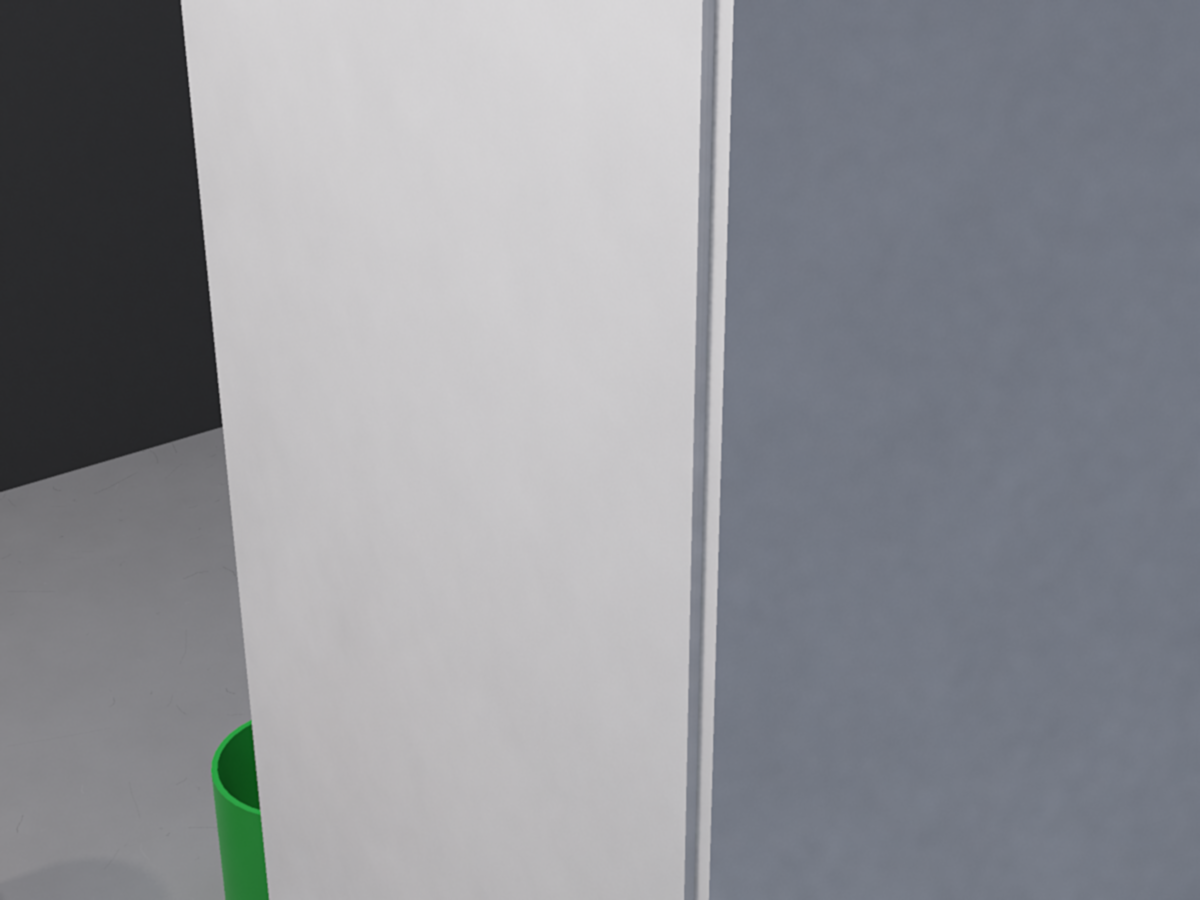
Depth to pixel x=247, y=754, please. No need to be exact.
46 in
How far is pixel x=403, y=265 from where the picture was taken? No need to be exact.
29 in
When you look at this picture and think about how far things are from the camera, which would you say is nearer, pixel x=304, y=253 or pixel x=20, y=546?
Pixel x=304, y=253
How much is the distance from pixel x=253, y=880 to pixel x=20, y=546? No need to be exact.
17 in
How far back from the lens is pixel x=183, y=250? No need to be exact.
61 in
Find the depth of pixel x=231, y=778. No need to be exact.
46 in
